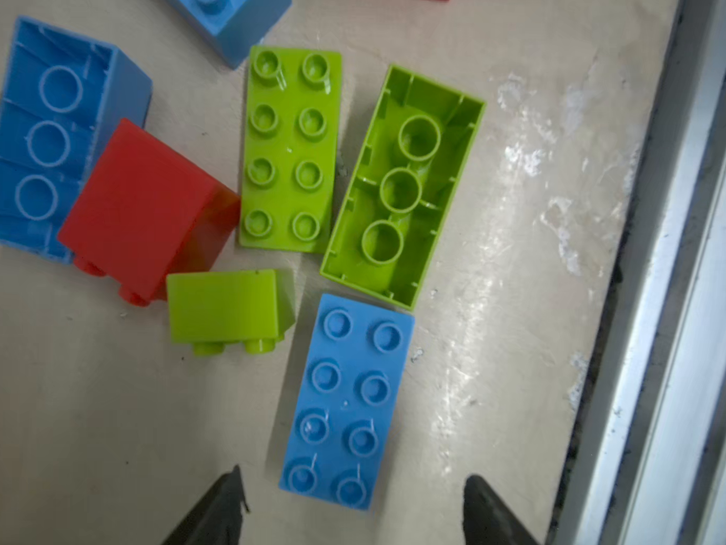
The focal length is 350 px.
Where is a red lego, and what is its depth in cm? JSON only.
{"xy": [153, 218], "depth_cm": 10.1}
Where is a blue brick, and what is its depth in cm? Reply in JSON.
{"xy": [76, 86], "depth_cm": 11.2}
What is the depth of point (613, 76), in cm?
12.8
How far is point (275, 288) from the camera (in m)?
0.102
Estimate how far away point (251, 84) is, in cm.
11.8
